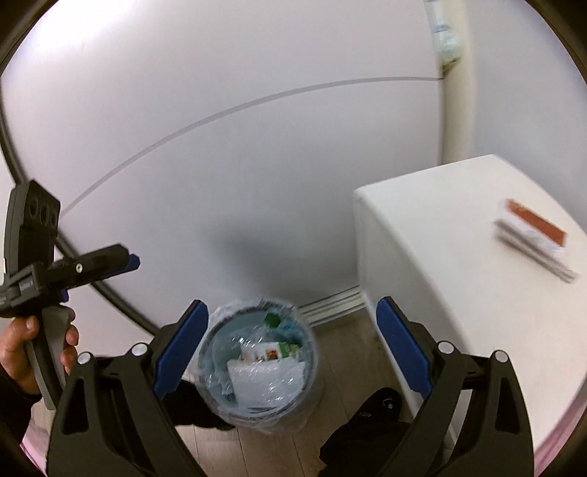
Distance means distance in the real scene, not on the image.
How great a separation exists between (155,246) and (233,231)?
172mm

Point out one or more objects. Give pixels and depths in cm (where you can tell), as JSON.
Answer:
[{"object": "white cabinet", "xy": [441, 264], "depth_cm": 19.3}, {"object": "wall", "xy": [221, 164], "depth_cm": 32.7}, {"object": "wood floor", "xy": [344, 352]}, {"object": "lined bin", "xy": [256, 370], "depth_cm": 43.2}]

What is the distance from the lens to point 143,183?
0.323m

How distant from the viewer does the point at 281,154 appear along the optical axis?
0.333m

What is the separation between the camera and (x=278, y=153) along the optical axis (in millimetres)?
333

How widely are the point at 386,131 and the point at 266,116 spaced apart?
21.0 centimetres

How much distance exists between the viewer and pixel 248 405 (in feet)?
1.293

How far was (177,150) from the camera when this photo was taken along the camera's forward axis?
11.81 inches

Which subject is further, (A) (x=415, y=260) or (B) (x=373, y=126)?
(B) (x=373, y=126)

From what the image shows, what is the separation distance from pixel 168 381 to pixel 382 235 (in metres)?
0.268

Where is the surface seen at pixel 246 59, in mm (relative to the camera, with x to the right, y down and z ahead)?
(-58, -246, 231)

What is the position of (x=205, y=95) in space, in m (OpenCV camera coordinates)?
(-0.118, -0.204, 0.254)

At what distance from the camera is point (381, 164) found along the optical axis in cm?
37.7

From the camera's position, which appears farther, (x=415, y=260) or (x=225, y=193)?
(x=225, y=193)

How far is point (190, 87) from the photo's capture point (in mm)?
242

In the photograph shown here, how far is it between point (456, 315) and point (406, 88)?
14.28 inches

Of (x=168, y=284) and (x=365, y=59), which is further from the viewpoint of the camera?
(x=168, y=284)

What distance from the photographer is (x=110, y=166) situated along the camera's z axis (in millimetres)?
290
